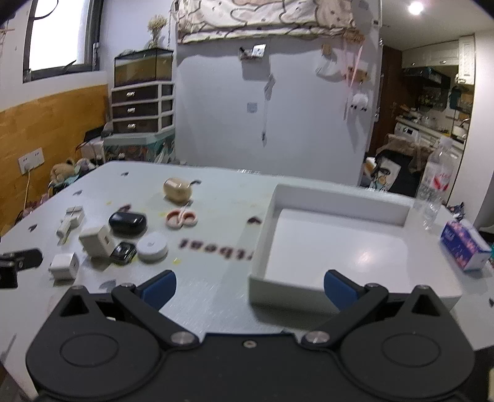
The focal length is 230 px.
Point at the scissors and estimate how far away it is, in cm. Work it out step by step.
Position in the image: (177, 218)
Endpoints: (165, 219), (197, 217)
Apparent size = √((197 − 165)² + (219 − 217)²) = 32 px
True size ≈ 6.3 cm
Depth = focal length × true size / apparent size = 230 × 6.3 / 32 = 45.3 cm
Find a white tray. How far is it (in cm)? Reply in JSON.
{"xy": [312, 232], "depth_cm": 41.6}
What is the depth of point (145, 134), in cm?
106.6
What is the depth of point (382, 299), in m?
0.07
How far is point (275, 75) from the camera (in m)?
1.04
